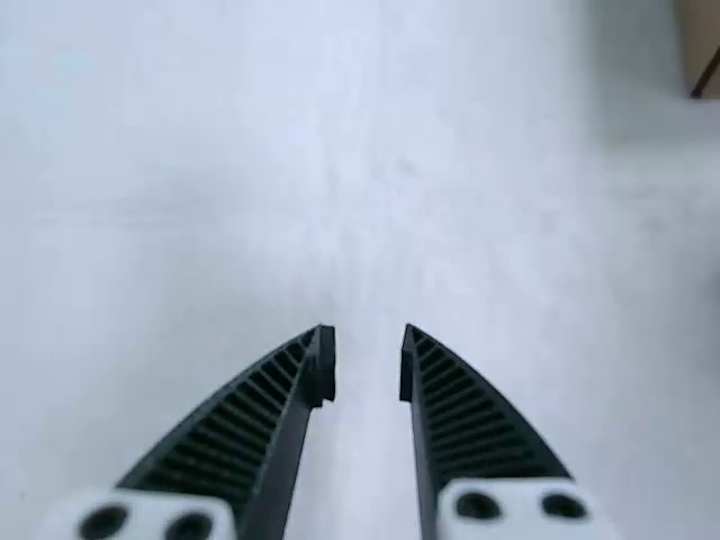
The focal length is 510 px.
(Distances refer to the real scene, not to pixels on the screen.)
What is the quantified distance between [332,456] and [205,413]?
102mm

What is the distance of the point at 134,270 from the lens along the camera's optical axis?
237 millimetres

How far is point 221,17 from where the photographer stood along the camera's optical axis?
0.904 feet

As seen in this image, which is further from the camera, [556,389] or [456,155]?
[456,155]

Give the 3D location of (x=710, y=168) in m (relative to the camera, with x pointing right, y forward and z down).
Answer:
(0.130, 0.189, -0.038)

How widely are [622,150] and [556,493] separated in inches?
6.58

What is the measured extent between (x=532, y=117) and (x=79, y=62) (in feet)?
0.831

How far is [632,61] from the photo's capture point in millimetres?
209

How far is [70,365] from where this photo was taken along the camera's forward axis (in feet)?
0.751

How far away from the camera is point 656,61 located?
206 millimetres

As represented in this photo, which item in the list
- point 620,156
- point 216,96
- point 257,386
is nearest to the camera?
point 257,386

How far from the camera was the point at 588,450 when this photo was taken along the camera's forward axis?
0.553 feet

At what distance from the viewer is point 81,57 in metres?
0.294

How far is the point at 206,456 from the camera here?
87 mm

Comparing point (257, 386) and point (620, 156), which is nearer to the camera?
point (257, 386)

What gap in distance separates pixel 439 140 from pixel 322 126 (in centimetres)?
5.6

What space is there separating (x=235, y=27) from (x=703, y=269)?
24.4cm

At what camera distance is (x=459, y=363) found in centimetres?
10.8

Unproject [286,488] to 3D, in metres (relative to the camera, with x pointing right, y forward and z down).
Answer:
(-0.014, 0.099, 0.042)

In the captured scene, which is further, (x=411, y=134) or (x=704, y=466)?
(x=411, y=134)

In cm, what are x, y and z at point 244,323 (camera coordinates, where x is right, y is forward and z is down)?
(-4.9, 21.4, 2.3)

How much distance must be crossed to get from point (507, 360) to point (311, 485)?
8.5 centimetres

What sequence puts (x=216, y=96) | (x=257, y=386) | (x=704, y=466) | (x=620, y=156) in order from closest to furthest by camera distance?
1. (x=257, y=386)
2. (x=704, y=466)
3. (x=620, y=156)
4. (x=216, y=96)
